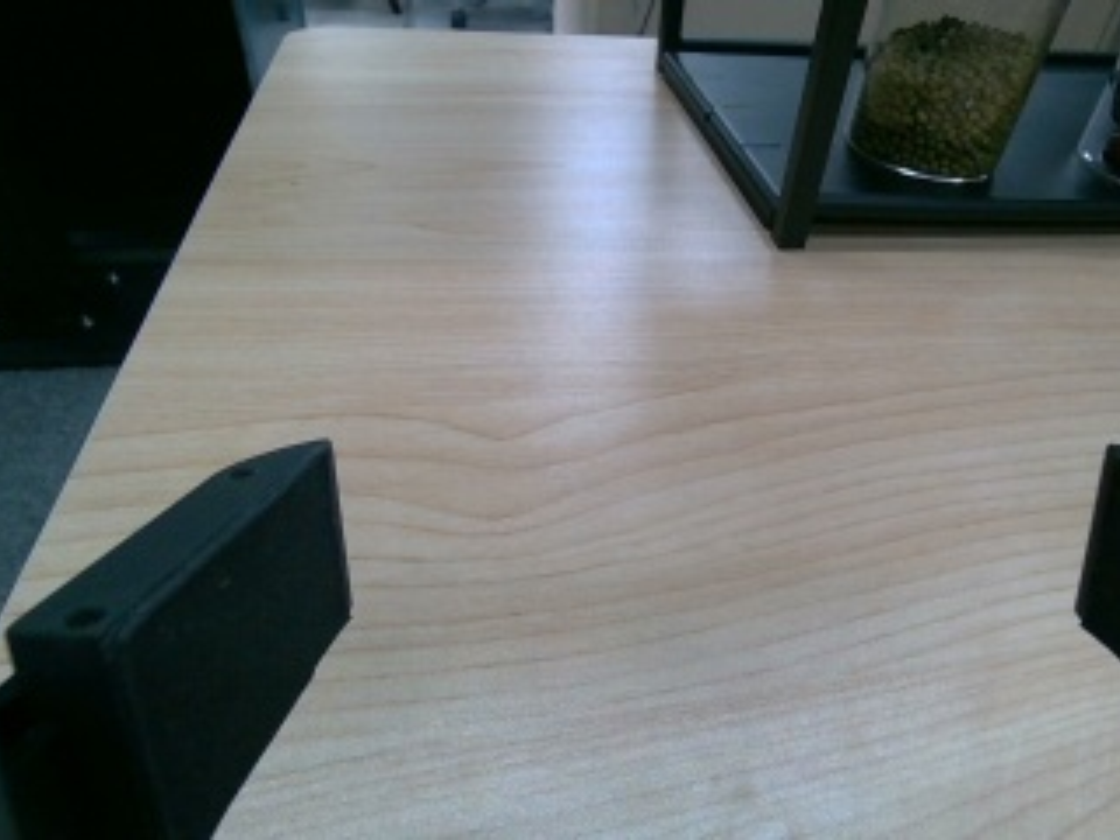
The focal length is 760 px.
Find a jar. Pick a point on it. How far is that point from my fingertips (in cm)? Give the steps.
Where the fingertips would meet: at (705, 470), depth ≈ 11.4 cm
Jar: at (957, 50), depth ≈ 27.5 cm
Forward = object depth − fingertip depth = 27.5 − 11.4 = 16.1 cm
Right of the fingertips ≈ 10.6 cm
Down from the fingertips ≈ -14.2 cm
Straight-line distance = √(forward² + right² + down²) = √(16.1² + 10.6² + (-14.2)²) = 23.9 cm
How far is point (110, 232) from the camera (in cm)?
126.4
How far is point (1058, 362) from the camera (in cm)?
22.7
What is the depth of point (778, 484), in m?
0.178
